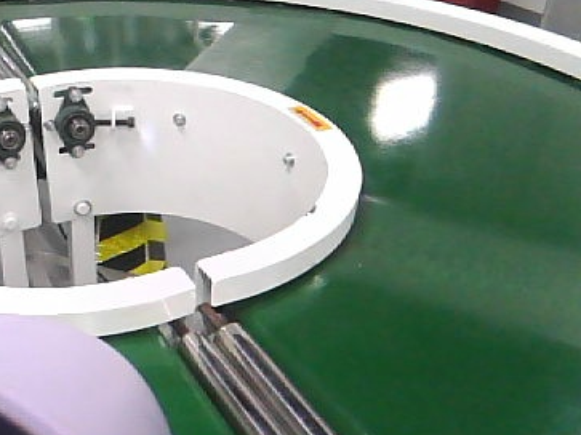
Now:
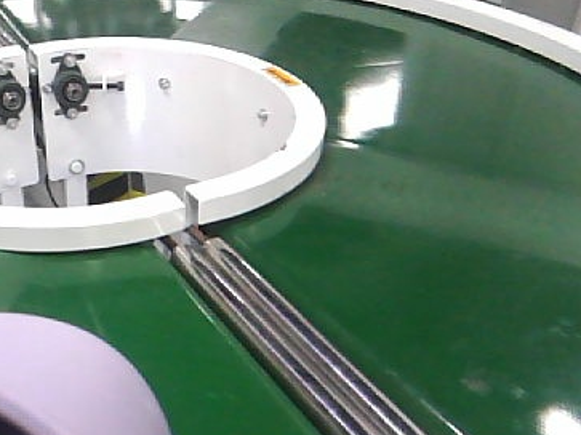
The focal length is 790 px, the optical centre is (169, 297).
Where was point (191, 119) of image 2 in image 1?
[208, 159]
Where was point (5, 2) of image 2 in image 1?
[11, 22]
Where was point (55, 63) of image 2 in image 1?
[58, 97]
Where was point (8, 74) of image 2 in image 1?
[6, 110]
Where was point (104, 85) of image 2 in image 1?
[113, 121]
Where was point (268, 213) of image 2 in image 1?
[293, 290]
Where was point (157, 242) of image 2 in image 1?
[164, 327]
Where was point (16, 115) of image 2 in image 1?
[15, 155]
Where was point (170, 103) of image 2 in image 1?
[186, 141]
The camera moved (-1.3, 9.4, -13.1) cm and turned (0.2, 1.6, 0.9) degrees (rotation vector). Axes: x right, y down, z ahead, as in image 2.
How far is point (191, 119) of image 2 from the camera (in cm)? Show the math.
Same point in image 1: (208, 159)
Lens distortion: small
With the camera's turn undone = (208, 159) rotated by (-0.2, -1.6, -0.9) degrees = (184, 162)
Disparity in y = 162 - 119 = 43 px
Pixels from centre = 162 - 297 = -135 px
Depth = (focal length * move down - pixels from centre * move ahead) / disparity = (790 * 9.4 - (-135) * (-13.1)) / 43 = (7426 - 1768.5) / 43 = 5657.5 / 43 = 131.6 cm
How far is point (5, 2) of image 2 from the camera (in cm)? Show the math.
Same point in image 1: (11, 22)
Lens distortion: small
With the camera's turn undone = (11, 22) rotated by (-0.2, -1.6, -0.9) degrees = (-16, 26)
Disparity in y = 26 - 2 = 24 px
Pixels from centre = 26 - 297 = -271 px
Depth = (focal length * move down - pixels from centre * move ahead) / disparity = (790 * 9.4 - (-271) * (-13.1)) / 24 = (7426 - 3550.1) / 24 = 3875.9 / 24 = 161.5 cm
